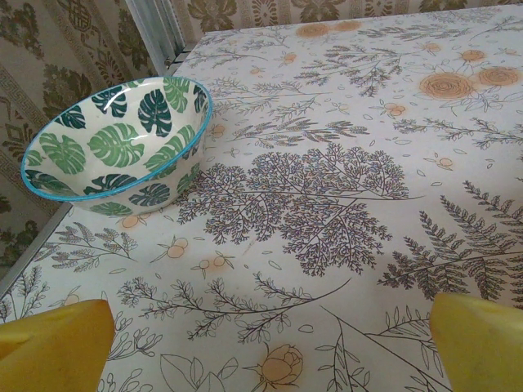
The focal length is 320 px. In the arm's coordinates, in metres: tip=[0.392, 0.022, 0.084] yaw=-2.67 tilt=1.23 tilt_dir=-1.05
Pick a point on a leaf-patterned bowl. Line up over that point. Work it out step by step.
Leaf-patterned bowl: pixel (114, 143)
Going straight down, the gripper lands at: (292, 376)
Offset right in the image ~ -0.124 m
Offset up in the image ~ 0.161 m
Image right, in the arm's axes = (cos(yaw), sin(yaw)) = (cos(-2.67), sin(-2.67)) = (-0.891, -0.454)
Image up, in the arm's axes = (-sin(yaw), cos(yaw)) = (0.454, -0.891)
Move = offset right * image right + offset up * image up = -0.124 * (-0.891, -0.454) + 0.161 * (0.454, -0.891) = (0.184, -0.087) m
New position = tip + move = (0.392, 0.022) + (0.184, -0.087) = (0.576, -0.065) m
Distance to move = sqrt(0.184**2 + (-0.087)**2) = 0.204 m
Lined up already (within 0.02 m)? 0.204 >= 0.02, so no
